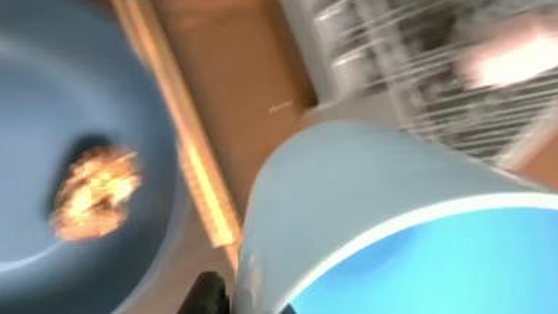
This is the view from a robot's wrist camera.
Depth estimate for the spot at pixel <168, 191>, please.

29.8 cm.

For the spot at pixel <303, 172> and the spot at pixel <8, 97>, whose distance to the camera is larger?

The spot at pixel <8, 97>.

Do you think the spot at pixel <112, 6> or the spot at pixel <325, 260> is closer to the camera?

The spot at pixel <325, 260>.

Depth estimate for the spot at pixel <435, 285>, please.

13.6 cm.

Estimate, in the real 3D scene, the distance from the spot at pixel <435, 285> to the spot at pixel <303, 172>.

5.4 cm.

Distance of the spot at pixel <147, 159> relative to the spot at pixel <325, 260>?

25.5 cm.

